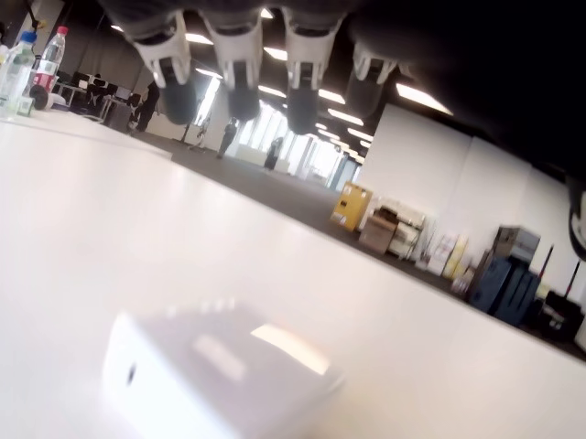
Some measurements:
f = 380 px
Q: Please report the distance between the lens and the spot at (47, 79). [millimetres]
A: Roughly 847 mm
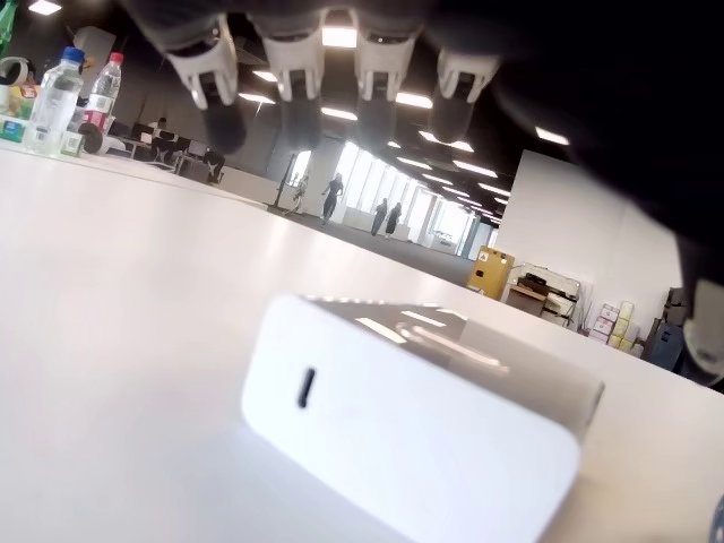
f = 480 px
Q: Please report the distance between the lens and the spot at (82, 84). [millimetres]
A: Roughly 523 mm
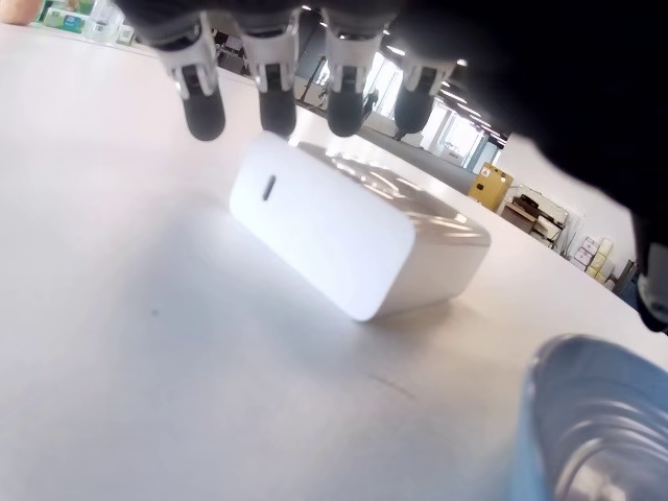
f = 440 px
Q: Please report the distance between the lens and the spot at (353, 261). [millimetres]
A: Roughly 129 mm
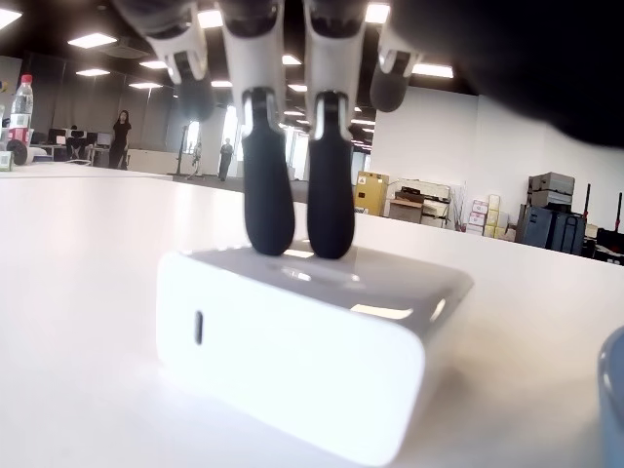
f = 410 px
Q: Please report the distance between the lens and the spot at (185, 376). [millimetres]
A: Roughly 99 mm
